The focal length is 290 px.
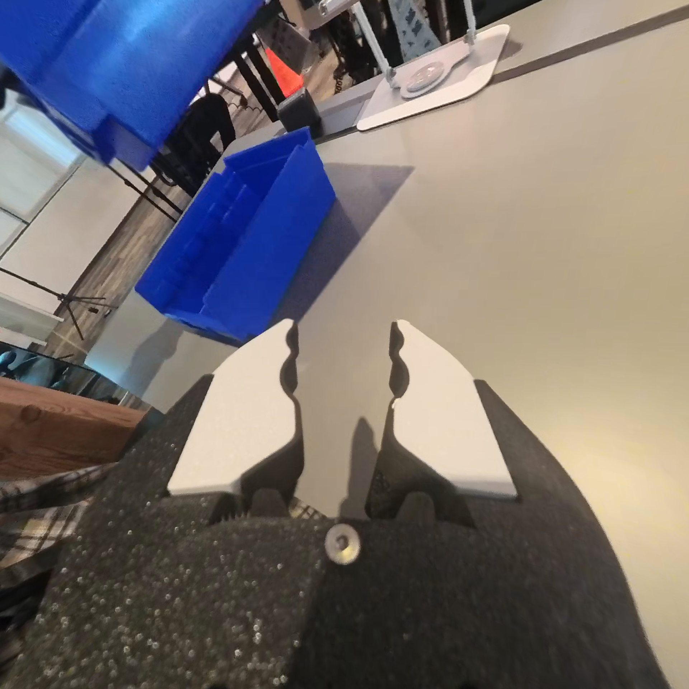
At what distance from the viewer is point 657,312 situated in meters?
0.20

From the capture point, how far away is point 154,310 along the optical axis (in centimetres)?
61.7

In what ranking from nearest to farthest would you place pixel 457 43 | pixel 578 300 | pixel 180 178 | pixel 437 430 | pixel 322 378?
pixel 437 430 < pixel 578 300 < pixel 322 378 < pixel 457 43 < pixel 180 178

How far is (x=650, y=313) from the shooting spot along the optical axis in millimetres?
204

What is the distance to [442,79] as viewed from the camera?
18.01 inches

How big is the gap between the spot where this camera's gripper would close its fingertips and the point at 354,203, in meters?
0.36

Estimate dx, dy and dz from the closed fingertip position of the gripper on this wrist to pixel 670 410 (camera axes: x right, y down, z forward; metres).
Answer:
(0.201, 0.050, 0.035)

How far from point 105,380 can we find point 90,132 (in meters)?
2.81

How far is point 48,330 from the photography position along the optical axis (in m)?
3.65

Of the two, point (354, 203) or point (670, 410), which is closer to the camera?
point (670, 410)

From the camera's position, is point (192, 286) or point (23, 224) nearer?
point (192, 286)

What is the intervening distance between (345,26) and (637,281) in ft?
9.29

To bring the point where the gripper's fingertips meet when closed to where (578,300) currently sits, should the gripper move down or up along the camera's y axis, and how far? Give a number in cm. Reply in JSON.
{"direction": "up", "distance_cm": 2.6}

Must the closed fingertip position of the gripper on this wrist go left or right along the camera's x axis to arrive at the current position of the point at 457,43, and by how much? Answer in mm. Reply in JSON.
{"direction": "right", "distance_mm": 191}

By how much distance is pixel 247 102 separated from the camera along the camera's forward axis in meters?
4.10

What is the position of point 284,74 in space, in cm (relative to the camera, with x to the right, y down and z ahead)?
(-66.1, -295.4, 315.8)

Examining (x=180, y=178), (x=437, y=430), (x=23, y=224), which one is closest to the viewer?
(x=437, y=430)

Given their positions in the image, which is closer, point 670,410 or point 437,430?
point 437,430

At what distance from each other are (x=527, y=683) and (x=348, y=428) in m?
0.24

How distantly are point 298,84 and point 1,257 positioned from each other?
4.06 metres

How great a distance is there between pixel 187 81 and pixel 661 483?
1.209ft

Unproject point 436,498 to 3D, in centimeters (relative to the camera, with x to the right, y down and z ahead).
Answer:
(2.0, 3.4, 6.4)

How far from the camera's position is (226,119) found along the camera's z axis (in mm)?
2307

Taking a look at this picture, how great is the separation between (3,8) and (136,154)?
0.07 m

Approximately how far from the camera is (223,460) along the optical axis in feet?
0.22

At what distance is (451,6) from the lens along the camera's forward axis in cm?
94.5

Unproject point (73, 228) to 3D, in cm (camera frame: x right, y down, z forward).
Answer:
(-366.1, -156.8, 390.3)
